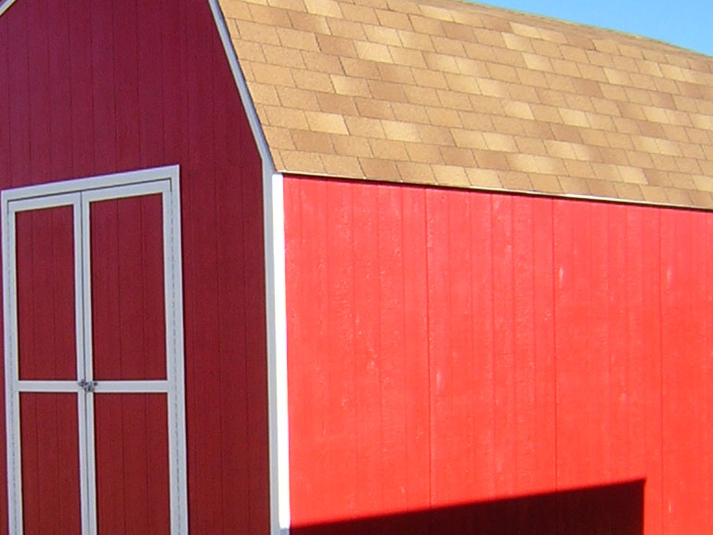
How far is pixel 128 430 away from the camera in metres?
8.21

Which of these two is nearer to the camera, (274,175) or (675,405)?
(274,175)

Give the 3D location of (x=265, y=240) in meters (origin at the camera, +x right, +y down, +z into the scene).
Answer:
(-0.48, -0.14, 7.46)

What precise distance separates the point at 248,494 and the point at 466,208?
2220 millimetres

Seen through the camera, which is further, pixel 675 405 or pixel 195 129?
pixel 675 405

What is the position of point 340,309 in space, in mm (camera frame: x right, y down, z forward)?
(-89, 231, 7742)

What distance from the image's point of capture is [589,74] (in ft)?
33.3

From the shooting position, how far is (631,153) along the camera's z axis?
9.93m

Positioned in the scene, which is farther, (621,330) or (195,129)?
(621,330)

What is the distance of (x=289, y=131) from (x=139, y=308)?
145cm

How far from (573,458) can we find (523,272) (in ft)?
4.11

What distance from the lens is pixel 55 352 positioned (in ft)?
28.4

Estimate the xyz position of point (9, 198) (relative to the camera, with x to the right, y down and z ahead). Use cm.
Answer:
(-222, -45, 896)

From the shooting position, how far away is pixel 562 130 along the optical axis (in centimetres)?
947

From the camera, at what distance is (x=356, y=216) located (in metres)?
7.84

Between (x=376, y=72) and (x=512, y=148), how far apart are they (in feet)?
3.78

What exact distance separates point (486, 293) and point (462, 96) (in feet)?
4.07

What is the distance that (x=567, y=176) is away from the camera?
364 inches

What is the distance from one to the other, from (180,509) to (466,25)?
3.70 meters

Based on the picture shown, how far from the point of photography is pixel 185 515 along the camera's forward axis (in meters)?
7.86

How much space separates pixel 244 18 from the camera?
7.83 metres
